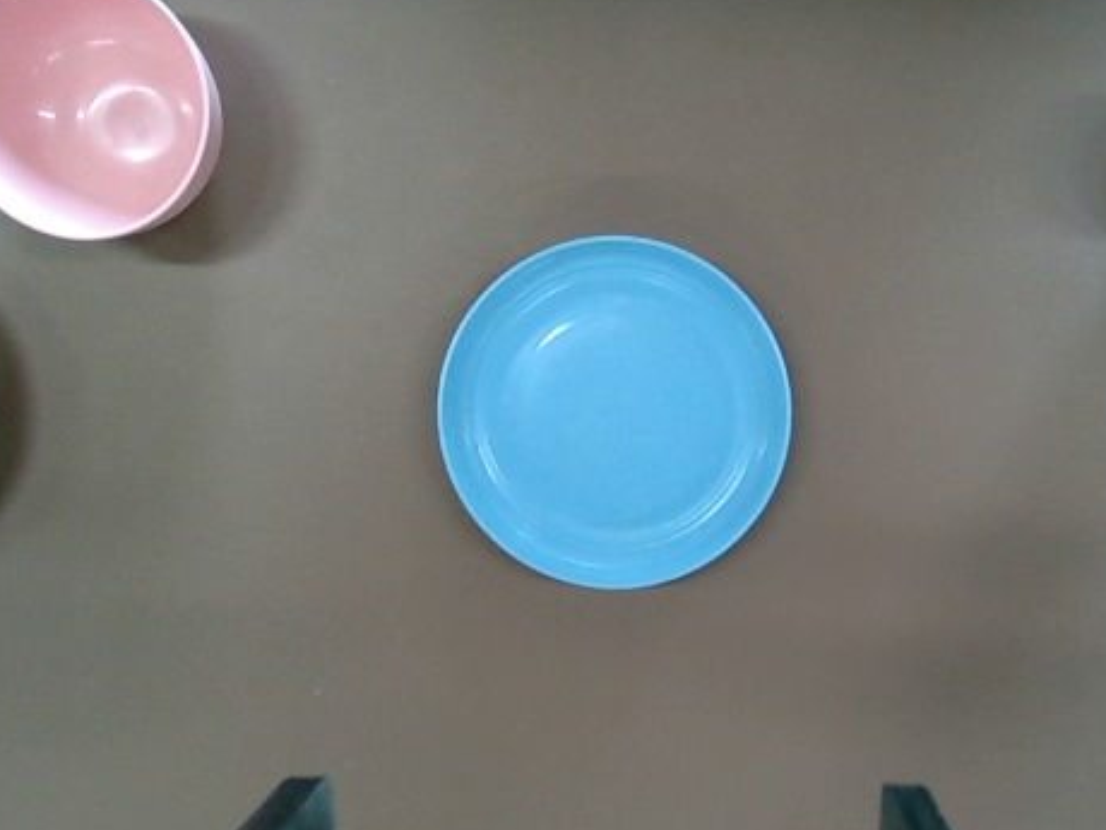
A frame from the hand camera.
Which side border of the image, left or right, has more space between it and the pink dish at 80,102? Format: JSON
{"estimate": "right"}
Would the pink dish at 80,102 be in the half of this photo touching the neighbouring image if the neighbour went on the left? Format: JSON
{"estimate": "yes"}
